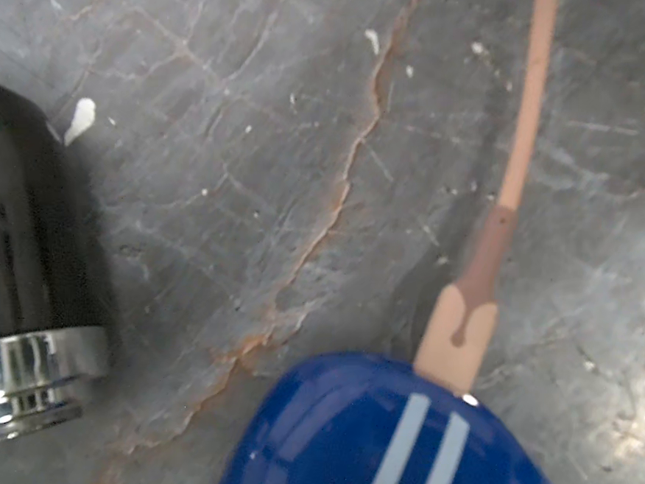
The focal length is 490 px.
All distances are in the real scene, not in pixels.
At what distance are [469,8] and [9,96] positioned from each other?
0.312 feet

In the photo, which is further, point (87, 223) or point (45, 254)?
point (87, 223)

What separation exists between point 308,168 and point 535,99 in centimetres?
4.9

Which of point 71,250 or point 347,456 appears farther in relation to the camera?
point 71,250

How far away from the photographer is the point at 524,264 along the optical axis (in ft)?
0.322

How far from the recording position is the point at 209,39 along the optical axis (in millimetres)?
118

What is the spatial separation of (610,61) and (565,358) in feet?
0.184

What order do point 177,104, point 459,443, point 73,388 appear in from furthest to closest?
point 177,104 → point 73,388 → point 459,443

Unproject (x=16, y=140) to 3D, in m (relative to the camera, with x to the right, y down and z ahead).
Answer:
(-0.059, -0.018, 0.100)

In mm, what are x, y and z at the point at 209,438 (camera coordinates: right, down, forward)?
(-25, 41, 108)

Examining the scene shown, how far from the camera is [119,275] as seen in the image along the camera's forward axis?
0.117 metres

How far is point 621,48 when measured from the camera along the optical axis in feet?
0.323

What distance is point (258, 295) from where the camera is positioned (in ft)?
0.358

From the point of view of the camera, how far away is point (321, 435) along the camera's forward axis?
0.075 metres

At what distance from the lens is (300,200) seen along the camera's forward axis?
10.9 cm

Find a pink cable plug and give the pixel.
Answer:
[454,337]

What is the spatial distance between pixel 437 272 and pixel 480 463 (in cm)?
3.9

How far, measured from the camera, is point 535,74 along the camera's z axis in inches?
4.00
